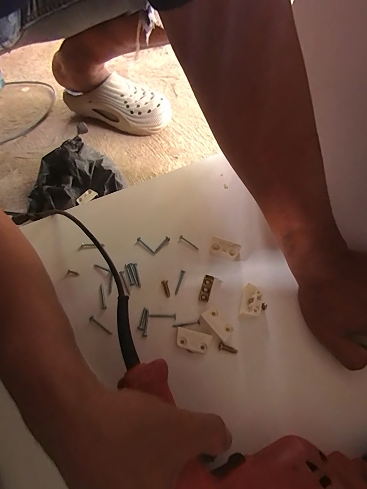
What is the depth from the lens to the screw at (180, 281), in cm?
32.5
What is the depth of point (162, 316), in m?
0.304
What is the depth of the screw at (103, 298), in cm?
31.9
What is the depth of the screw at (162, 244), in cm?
35.1
